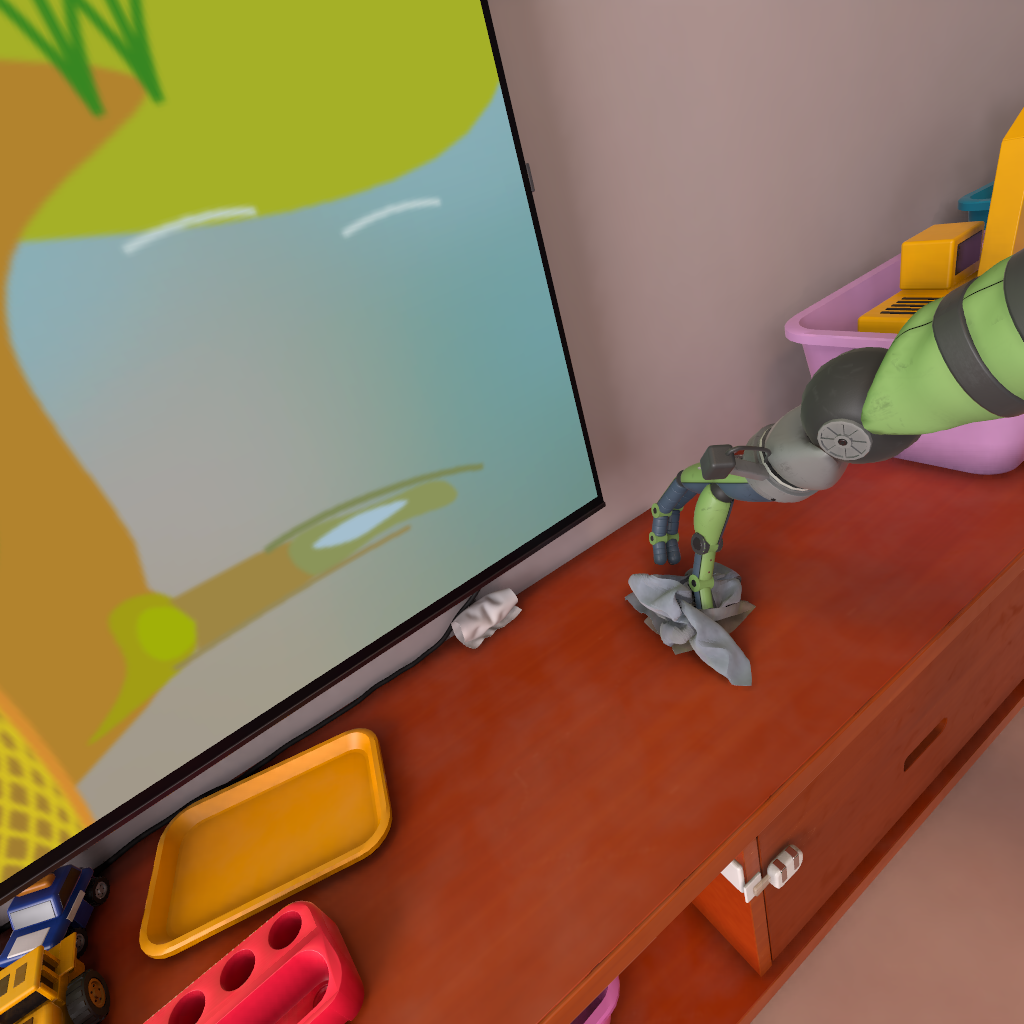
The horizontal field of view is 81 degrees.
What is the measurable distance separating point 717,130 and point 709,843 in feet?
2.354

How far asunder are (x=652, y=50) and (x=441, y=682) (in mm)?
681

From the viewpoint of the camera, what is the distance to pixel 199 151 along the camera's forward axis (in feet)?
1.227

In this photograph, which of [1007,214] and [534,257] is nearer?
[534,257]

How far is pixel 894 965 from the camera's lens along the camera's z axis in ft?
2.089

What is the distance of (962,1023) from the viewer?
586 mm

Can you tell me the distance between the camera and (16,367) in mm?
355

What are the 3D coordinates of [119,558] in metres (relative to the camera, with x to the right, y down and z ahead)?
(-0.270, 0.032, 0.413)

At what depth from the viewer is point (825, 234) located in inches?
32.60

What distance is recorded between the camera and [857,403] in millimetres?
377

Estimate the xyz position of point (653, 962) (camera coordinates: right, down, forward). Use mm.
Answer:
(147, 467, 622)

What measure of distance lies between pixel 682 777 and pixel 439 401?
0.364 meters

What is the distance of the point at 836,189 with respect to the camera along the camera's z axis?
81.2cm

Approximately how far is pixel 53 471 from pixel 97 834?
11.18 inches

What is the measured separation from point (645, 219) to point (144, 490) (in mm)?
563

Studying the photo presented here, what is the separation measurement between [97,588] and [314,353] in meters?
0.221

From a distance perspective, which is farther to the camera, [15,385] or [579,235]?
[579,235]

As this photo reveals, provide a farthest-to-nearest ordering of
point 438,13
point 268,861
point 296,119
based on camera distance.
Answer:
point 268,861 > point 438,13 > point 296,119

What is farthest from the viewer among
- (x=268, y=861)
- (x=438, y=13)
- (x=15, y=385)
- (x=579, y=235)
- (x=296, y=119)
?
(x=579, y=235)

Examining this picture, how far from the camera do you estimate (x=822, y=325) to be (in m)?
0.787

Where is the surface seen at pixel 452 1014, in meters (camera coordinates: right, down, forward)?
(-0.038, 0.318, 0.380)

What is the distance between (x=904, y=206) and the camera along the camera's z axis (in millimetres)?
903

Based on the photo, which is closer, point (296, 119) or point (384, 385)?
point (296, 119)
